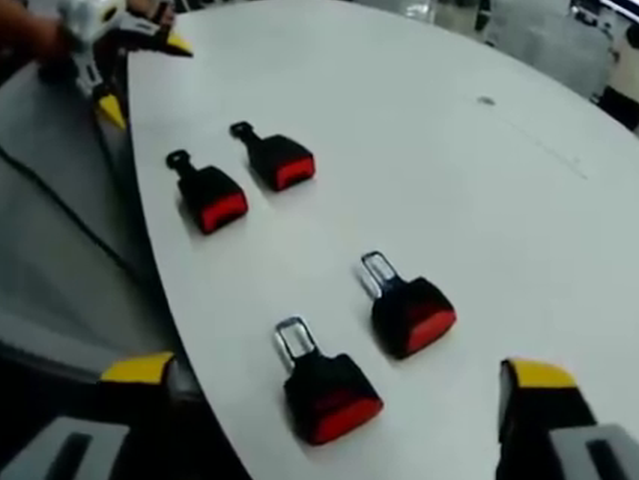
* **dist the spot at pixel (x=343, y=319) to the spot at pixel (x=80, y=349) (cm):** 18.2
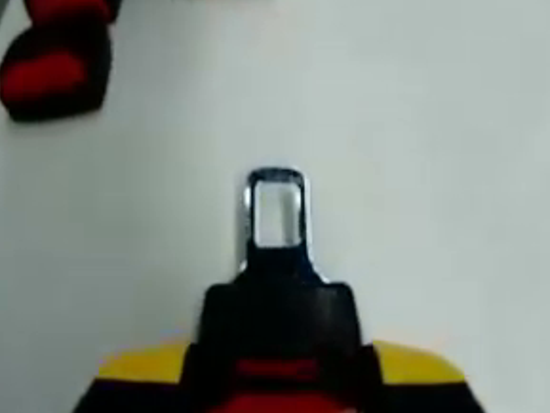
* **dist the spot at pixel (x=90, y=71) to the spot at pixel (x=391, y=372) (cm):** 15.6
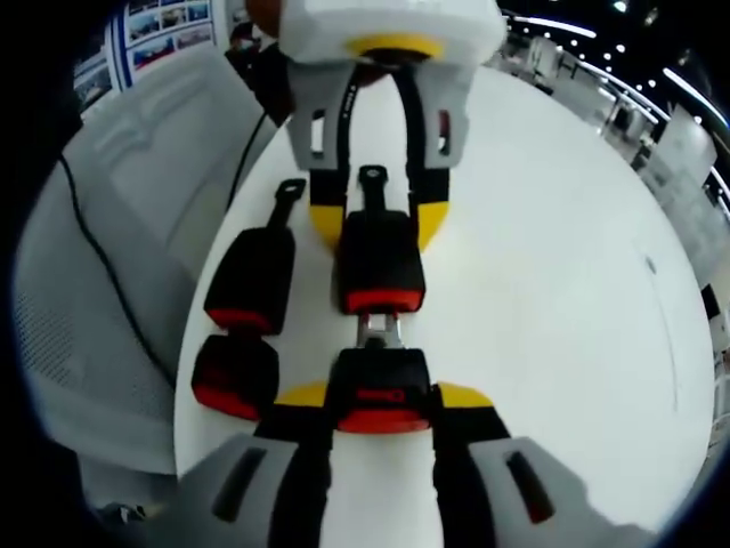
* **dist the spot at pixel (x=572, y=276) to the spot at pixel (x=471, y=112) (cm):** 36.9
